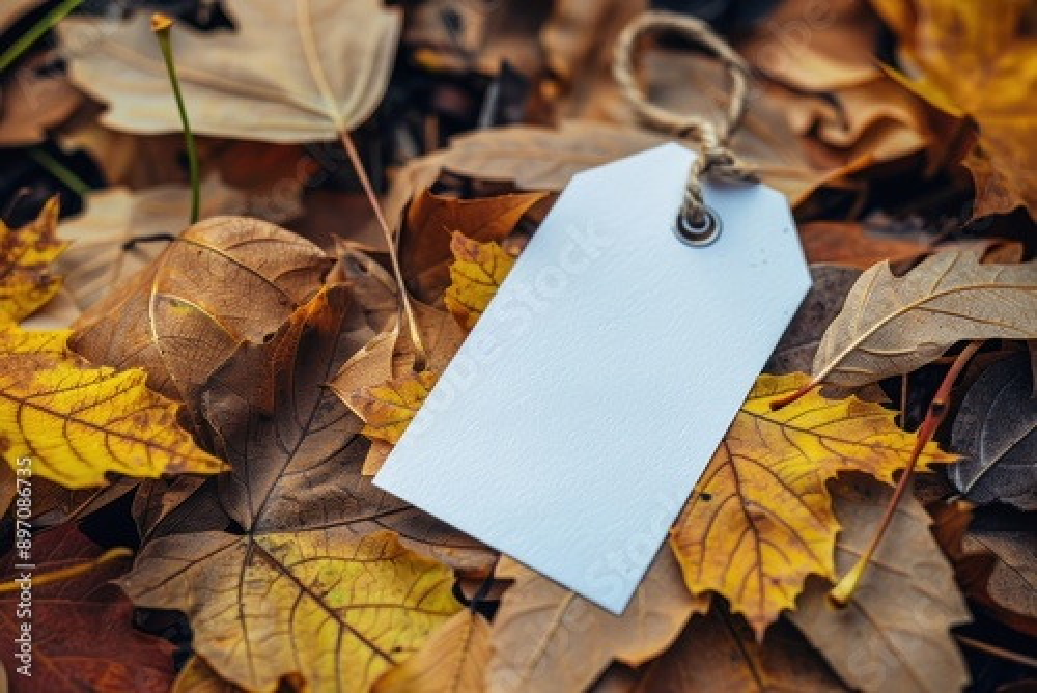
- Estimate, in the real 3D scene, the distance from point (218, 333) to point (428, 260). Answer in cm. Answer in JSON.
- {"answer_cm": 4.4}
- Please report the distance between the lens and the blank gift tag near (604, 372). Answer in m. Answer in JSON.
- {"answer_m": 0.265}
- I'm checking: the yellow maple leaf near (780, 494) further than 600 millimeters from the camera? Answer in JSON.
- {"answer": false}
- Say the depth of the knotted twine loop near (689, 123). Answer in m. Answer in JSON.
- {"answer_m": 0.306}
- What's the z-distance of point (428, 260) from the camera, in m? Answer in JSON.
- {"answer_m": 0.285}
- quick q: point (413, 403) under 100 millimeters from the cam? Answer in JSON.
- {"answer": false}
